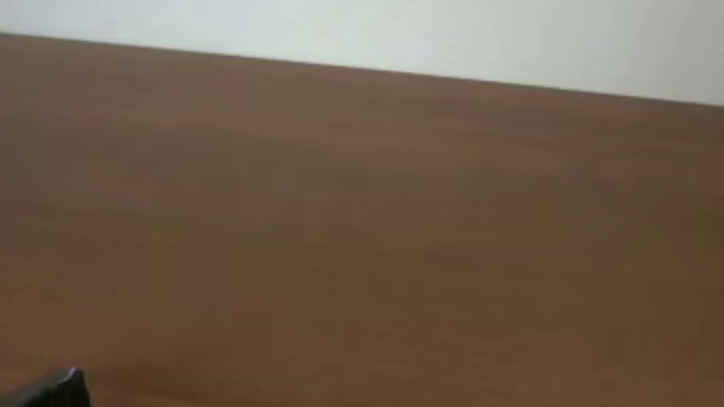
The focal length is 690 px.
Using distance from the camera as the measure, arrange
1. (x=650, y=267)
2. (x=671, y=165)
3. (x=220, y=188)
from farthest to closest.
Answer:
1. (x=671, y=165)
2. (x=220, y=188)
3. (x=650, y=267)

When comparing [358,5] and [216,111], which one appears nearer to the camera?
[216,111]

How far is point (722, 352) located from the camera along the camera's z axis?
341 mm

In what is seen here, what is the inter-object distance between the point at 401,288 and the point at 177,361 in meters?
0.12

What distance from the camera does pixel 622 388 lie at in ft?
1.06

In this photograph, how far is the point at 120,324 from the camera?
0.35 m

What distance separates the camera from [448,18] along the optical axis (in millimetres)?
595

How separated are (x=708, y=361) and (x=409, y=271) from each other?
160 mm

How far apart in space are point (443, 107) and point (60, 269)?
0.32 meters

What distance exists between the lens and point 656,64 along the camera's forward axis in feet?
1.93

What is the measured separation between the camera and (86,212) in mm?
435

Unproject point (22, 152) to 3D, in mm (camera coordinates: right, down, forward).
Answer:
(-232, -36, 492)

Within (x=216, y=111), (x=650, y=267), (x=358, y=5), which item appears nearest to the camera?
(x=650, y=267)

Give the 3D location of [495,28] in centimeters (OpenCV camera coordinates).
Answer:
(11.8, -15.4, 59.3)

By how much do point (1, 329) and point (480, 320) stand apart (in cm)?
23.5

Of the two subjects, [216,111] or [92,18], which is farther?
[92,18]

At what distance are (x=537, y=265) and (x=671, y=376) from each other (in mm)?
97

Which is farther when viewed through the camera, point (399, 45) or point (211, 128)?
point (399, 45)

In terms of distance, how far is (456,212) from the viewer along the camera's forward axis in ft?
1.45

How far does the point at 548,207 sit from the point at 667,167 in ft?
0.40

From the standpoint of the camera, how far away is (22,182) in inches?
18.15

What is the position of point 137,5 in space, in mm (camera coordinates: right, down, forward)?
(-203, -181, 633)

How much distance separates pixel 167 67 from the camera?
62.0cm
